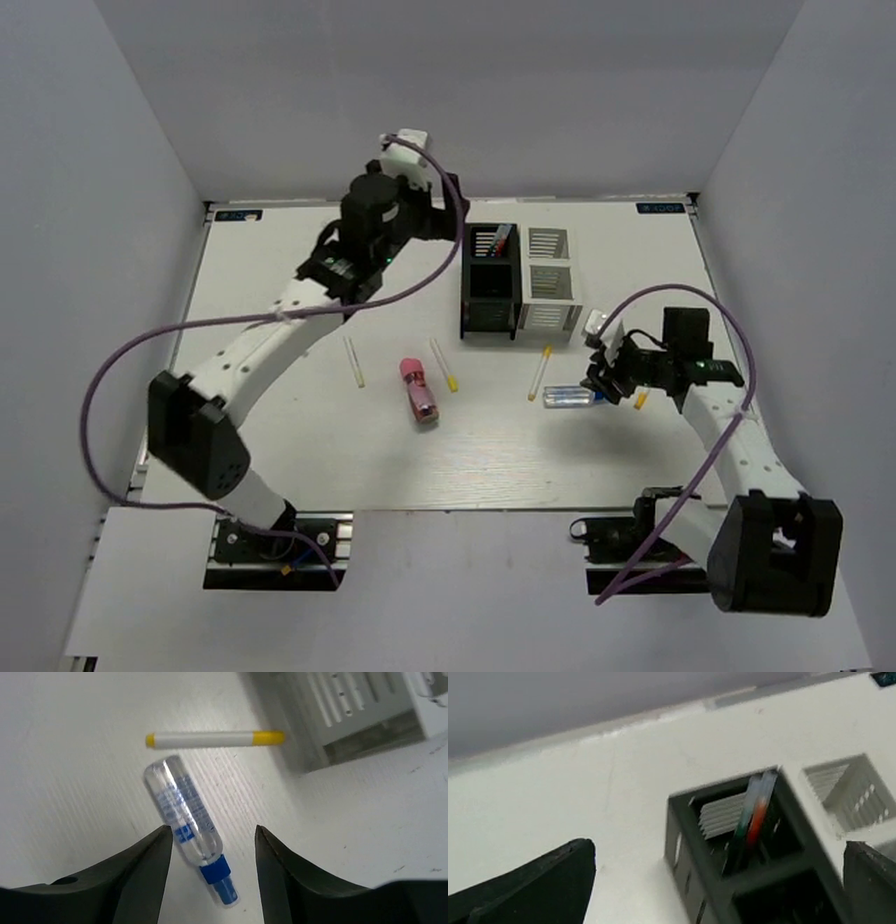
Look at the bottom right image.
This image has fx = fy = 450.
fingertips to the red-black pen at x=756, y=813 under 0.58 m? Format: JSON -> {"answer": true}
